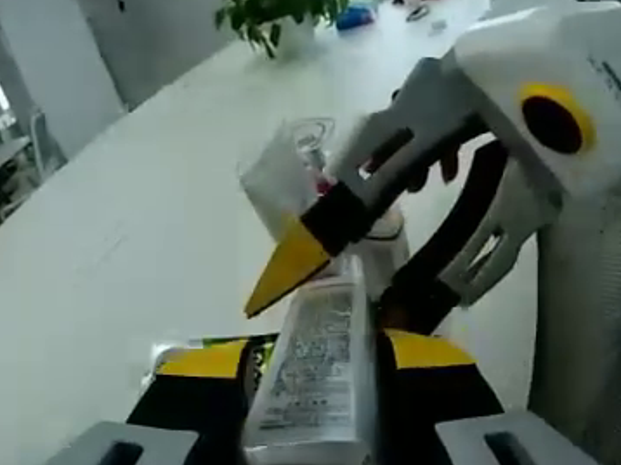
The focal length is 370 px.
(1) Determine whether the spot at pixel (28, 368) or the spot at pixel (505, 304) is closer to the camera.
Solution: The spot at pixel (505, 304).
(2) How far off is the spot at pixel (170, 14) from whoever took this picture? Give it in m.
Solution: 2.497 meters.
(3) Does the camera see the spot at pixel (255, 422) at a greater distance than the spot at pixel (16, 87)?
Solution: Nope.
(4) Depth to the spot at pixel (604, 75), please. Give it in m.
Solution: 0.067 meters.
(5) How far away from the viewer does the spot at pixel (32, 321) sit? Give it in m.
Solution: 0.437 meters.
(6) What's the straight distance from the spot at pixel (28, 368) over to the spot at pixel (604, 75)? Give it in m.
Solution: 0.595 meters.
